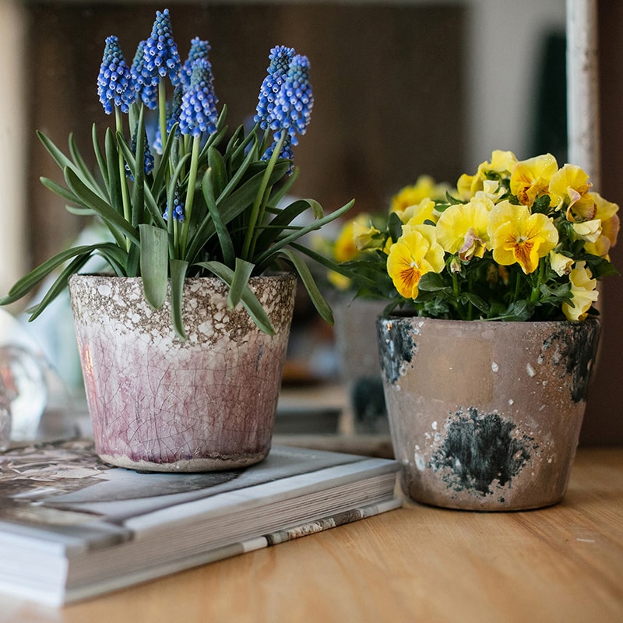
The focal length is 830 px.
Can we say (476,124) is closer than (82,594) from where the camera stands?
No

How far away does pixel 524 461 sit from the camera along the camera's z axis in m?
0.74

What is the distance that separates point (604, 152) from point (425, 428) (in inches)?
19.1

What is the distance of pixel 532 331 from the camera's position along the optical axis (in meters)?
0.72

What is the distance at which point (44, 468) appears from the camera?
2.47 ft

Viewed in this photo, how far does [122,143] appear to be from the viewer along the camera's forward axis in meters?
0.73

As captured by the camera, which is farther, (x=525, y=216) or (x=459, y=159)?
(x=459, y=159)

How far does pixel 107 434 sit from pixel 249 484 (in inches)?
6.0

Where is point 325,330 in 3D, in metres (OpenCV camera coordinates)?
(0.02, 0.02, 1.07)

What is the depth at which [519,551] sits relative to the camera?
2.15 ft

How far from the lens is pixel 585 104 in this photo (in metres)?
1.00

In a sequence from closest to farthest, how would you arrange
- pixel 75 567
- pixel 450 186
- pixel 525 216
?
pixel 75 567 → pixel 525 216 → pixel 450 186

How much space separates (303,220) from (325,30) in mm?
244

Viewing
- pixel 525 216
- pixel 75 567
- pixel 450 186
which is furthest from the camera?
pixel 450 186

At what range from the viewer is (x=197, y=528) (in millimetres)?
614

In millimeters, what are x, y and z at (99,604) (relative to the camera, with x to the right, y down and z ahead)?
(-139, 191, 540)

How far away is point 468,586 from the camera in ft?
1.91

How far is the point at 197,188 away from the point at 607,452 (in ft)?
2.04

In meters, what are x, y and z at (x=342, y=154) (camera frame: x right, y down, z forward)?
(0.04, -0.20, 1.06)

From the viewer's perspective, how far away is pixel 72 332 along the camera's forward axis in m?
1.12

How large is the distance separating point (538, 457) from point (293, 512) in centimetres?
23

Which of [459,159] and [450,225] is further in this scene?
[459,159]

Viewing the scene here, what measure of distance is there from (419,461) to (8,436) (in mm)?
426
